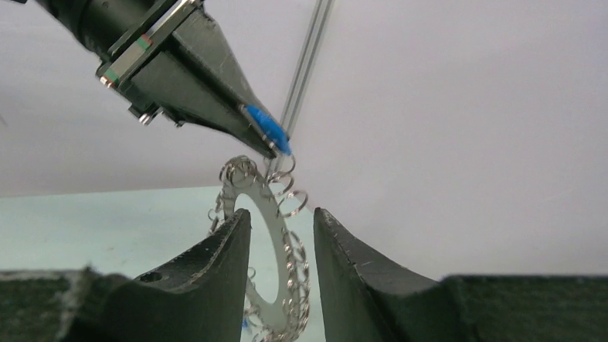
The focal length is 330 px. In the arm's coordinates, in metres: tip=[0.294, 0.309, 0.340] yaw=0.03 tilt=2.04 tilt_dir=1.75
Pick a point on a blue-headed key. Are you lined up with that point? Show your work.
Blue-headed key: at (272, 129)
Where the gripper would land, going straight down: below the image
Offset right in the image ≈ -0.014 m
Offset up in the image ≈ 0.035 m
Image right, in the arm's axes = (cos(yaw), sin(yaw)) = (cos(0.03), sin(0.03)) = (1.000, 0.030)
Image up, in the arm's axes = (-sin(yaw), cos(yaw)) = (-0.030, 1.000)
Move = offset right * image right + offset up * image up = -0.014 * (1.000, 0.030) + 0.035 * (-0.030, 1.000) = (-0.015, 0.035) m
Goal = tip + move = (0.294, 0.309) + (-0.015, 0.035) = (0.279, 0.344) m
Length of the move = sqrt((-0.015)^2 + 0.035^2) = 0.038 m
Lined up (within 0.02 m)? 0.038 >= 0.02, so no
